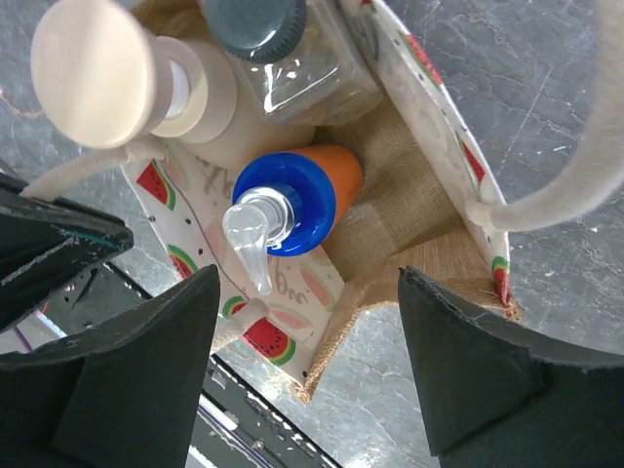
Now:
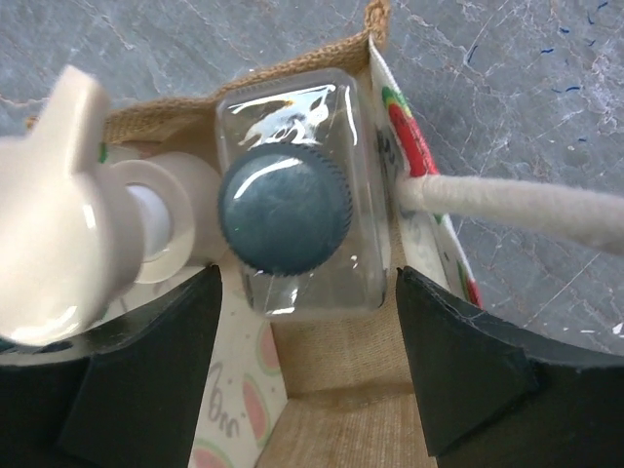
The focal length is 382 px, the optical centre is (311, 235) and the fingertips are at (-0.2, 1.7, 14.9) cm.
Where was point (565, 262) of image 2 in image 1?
[522, 92]
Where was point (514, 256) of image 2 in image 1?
[475, 102]
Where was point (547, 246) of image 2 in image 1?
[501, 82]
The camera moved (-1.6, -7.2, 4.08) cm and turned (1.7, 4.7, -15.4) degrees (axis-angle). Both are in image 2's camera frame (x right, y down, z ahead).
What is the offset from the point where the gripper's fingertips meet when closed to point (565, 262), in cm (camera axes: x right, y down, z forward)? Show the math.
In image 1: (522, 92)
Lens distortion: small
Corrected for the turn = (522, 92) rotated by (-1.7, -4.7, 15.4) degrees = (508, 164)
Disparity in y = 164 - 262 = -98 px
Pixels from centre = 164 - 235 = -71 px
Depth = (focal length × move down - pixels from centre × move ahead) / disparity = (382 × (-7.2) - (-71) × 4.08) / (-98) = (-2750.4 - (-289.68)) / (-98) = -2460.72 / (-98) = 25.1 cm
Right of the camera ≈ 16.9 cm
Down from the camera ≈ 1.8 cm
From the fingertips = (right, down, depth) - fingertips = (16.9, 1.8, 25.1) - (-0.2, 1.7, 14.9) = (17.1, 0.1, 10.2) cm
Would the fingertips close on that exact spot? no
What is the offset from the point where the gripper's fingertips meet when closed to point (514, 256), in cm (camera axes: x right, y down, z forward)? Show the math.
In image 1: (475, 102)
Lens distortion: small
Corrected for the turn = (475, 102) rotated by (-1.7, -4.7, 15.4) degrees = (465, 161)
Disparity in y = 161 - 256 = -95 px
Pixels from centre = 161 - 235 = -74 px
Depth = (focal length × move down - pixels from centre × move ahead) / disparity = (382 × (-7.2) - (-74) × 4.08) / (-95) = (-2750.4 - (-301.92)) / (-95) = -2448.48 / (-95) = 25.8 cm
Right of the camera = (x - centre x) × depth / focal length = (514 - 311) × 25.8 / 382 = 13.7 cm
Down from the camera = (y - centre y) × depth / focal length = (256 - 235) × 25.8 / 382 = 1.4 cm
From the fingertips = (right, down, depth) - fingertips = (13.7, 1.4, 25.8) - (-0.2, 1.7, 14.9) = (13.9, -0.3, 10.9) cm
Would the fingertips close on that exact spot? no
